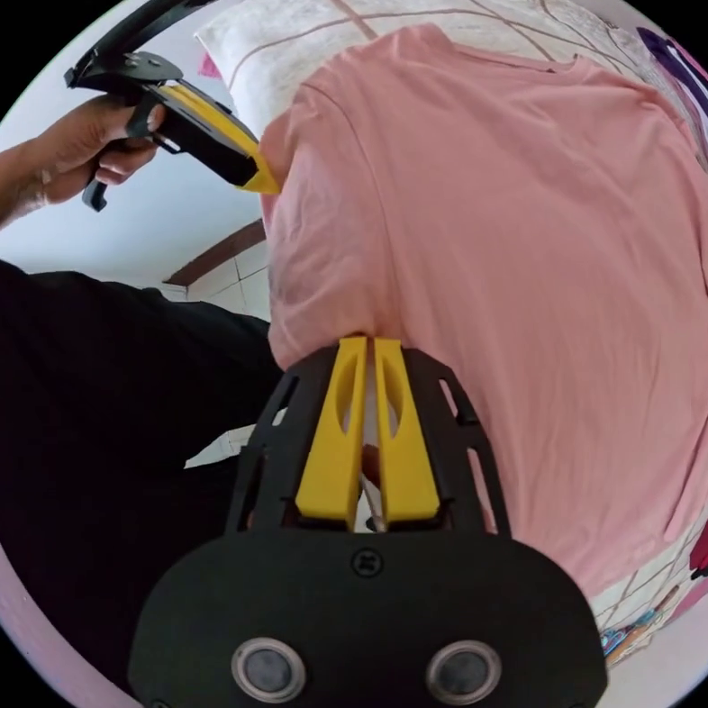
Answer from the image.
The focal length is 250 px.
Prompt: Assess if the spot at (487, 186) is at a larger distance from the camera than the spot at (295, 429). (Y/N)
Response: Y

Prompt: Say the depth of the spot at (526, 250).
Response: 15.4 centimeters

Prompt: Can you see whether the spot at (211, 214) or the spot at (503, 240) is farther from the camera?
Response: The spot at (211, 214)

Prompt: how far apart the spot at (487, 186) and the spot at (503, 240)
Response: 4.8 centimeters

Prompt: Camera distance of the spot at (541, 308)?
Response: 15.3 centimeters

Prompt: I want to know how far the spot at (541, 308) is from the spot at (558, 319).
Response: 1.7 centimeters

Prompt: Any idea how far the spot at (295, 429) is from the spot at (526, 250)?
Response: 19.6 centimeters

